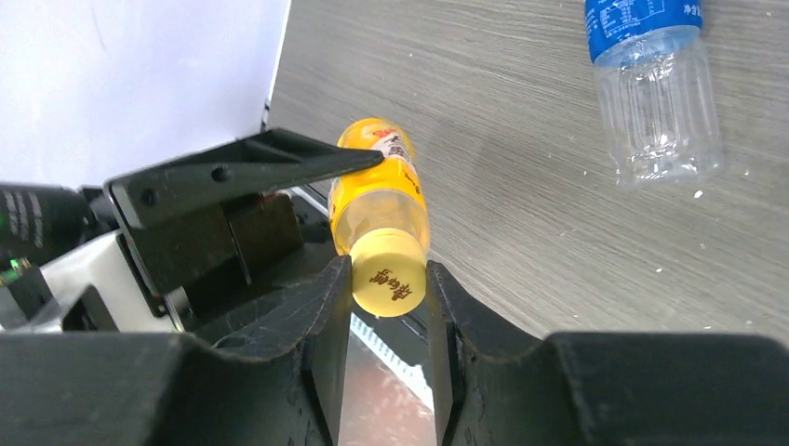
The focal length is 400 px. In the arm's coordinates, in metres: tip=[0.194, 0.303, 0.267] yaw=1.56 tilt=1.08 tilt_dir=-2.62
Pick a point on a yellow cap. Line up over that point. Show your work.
Yellow cap: at (387, 253)
Where the gripper would land: (388, 269)
Offset right in the picture ≈ 0.004 m
Offset up in the picture ≈ 0.007 m
Picture right, in the arm's axes = (cos(yaw), sin(yaw)) = (cos(1.56), sin(1.56)) = (0.011, 1.000)
Picture up, in the arm's axes = (-sin(yaw), cos(yaw)) = (-1.000, 0.011)
Move = offset right × picture right + offset up × picture up = 0.004 × (0.011, 1.000) + 0.007 × (-1.000, 0.011) = (-0.007, 0.004) m
Goal = tip + move = (0.194, 0.303) + (-0.007, 0.004) = (0.187, 0.307) m
Distance to move = √((-0.007)² + 0.004²) = 0.008 m
Lined up already (within 0.02 m)? 0.008 < 0.02, so yes
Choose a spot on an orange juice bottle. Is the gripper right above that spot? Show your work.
Orange juice bottle: at (376, 199)
Where the gripper would land: (388, 269)
Offset right in the picture ≈ -0.028 m
Offset up in the picture ≈ 0.028 m
Picture right, in the arm's axes = (cos(yaw), sin(yaw)) = (cos(1.56), sin(1.56)) = (0.011, 1.000)
Picture up, in the arm's axes = (-sin(yaw), cos(yaw)) = (-1.000, 0.011)
Move = offset right × picture right + offset up × picture up = -0.028 × (0.011, 1.000) + 0.028 × (-1.000, 0.011) = (-0.028, -0.028) m
Goal = tip + move = (0.194, 0.303) + (-0.028, -0.028) = (0.166, 0.275) m
Distance to move = √((-0.028)² + (-0.028)²) = 0.040 m
Lined up (within 0.02 m)? 0.040 ≥ 0.02, so no
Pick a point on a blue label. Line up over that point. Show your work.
Blue label: at (620, 19)
Where the gripper would land: (388, 269)
Offset right in the picture ≈ 0.028 m
Offset up in the picture ≈ 0.151 m
Picture right, in the arm's axes = (cos(yaw), sin(yaw)) = (cos(1.56), sin(1.56)) = (0.011, 1.000)
Picture up, in the arm's axes = (-sin(yaw), cos(yaw)) = (-1.000, 0.011)
Move = offset right × picture right + offset up × picture up = 0.028 × (0.011, 1.000) + 0.151 × (-1.000, 0.011) = (-0.151, 0.030) m
Goal = tip + move = (0.194, 0.303) + (-0.151, 0.030) = (0.043, 0.333) m
Distance to move = √((-0.151)² + 0.030²) = 0.154 m
Lined up already (within 0.02 m)? 0.154 ≥ 0.02, so no
